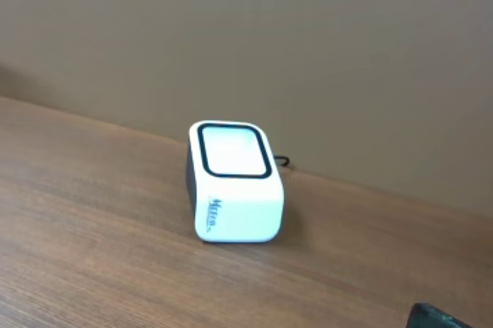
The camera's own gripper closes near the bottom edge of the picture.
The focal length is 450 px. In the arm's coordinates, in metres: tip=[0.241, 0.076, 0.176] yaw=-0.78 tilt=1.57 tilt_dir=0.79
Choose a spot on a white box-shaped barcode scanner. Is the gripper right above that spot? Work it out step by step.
White box-shaped barcode scanner: pixel (234, 181)
Going straight down, the gripper lands: below the image
Gap right in the image ≈ 0.059 m
Gap up in the image ≈ 0.326 m
Image right, in the arm's axes = (cos(yaw), sin(yaw)) = (cos(-0.78), sin(-0.78)) = (0.711, -0.703)
Image up, in the arm's axes = (-sin(yaw), cos(yaw)) = (0.703, 0.711)
Move = gap right · image right + gap up · image up = 0.059 · (0.711, -0.703) + 0.326 · (0.703, 0.711) = (0.271, 0.190) m
Goal = tip + move = (0.241, 0.076) + (0.271, 0.190) = (0.512, 0.266) m
Length of the move = √(0.271² + 0.190²) = 0.331 m
Lined up (within 0.02 m)? 0.331 ≥ 0.02, so no
